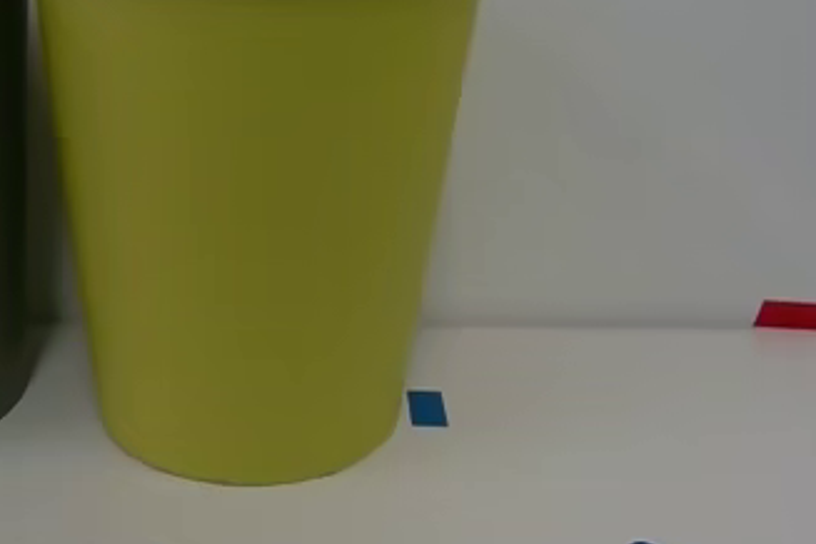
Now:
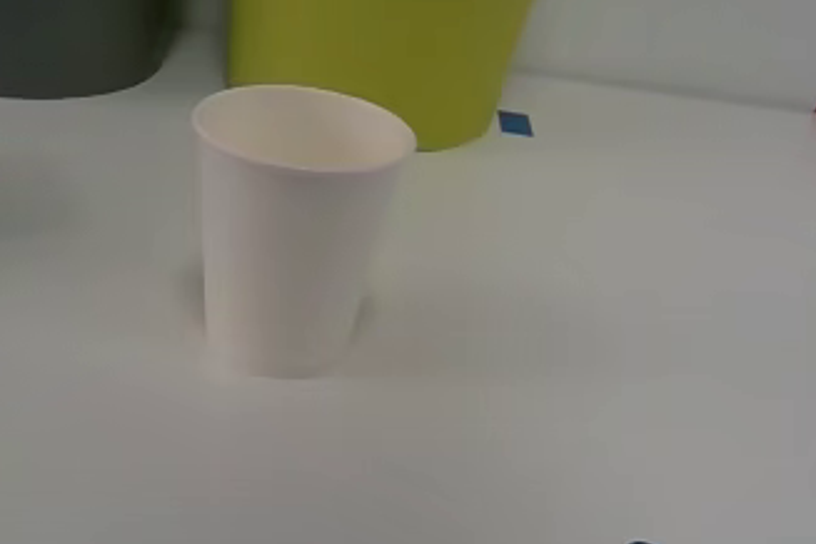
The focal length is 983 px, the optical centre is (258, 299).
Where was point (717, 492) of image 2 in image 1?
out of view
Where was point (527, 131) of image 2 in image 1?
[440, 417]
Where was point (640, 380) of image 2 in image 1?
out of view
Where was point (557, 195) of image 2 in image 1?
[479, 523]
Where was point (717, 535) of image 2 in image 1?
out of view
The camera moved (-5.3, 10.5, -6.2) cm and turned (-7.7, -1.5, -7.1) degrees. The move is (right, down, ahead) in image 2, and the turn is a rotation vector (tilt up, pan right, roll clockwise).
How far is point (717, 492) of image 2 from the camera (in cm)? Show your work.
In image 1: out of view, so can't triangulate
Depth by eye: about 30.9 cm
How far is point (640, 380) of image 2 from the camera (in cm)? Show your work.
In image 1: out of view, so can't triangulate
Depth by eye: about 36.0 cm
